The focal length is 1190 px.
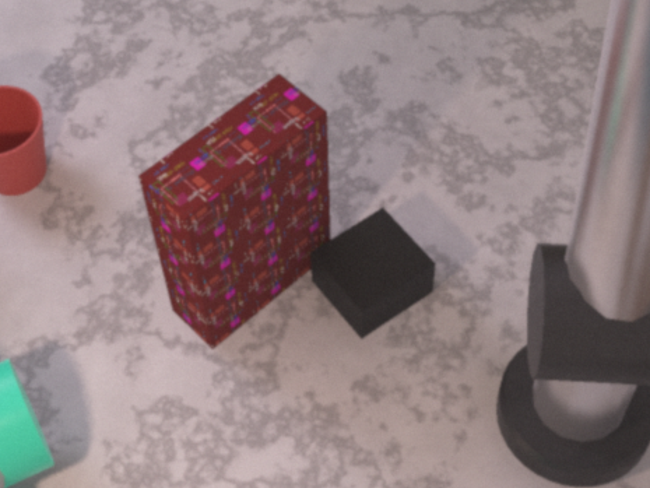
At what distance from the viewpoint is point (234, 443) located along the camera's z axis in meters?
1.049

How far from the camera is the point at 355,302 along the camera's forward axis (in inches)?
41.87

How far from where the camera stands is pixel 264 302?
43.96 inches

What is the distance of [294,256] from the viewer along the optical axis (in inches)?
43.31

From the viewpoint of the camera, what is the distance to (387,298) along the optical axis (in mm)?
1074
